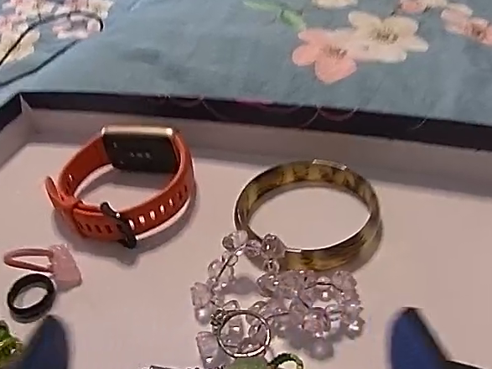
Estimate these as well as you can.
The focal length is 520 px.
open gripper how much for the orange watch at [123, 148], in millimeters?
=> 66 millimeters
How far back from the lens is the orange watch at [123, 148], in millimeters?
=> 257 millimeters
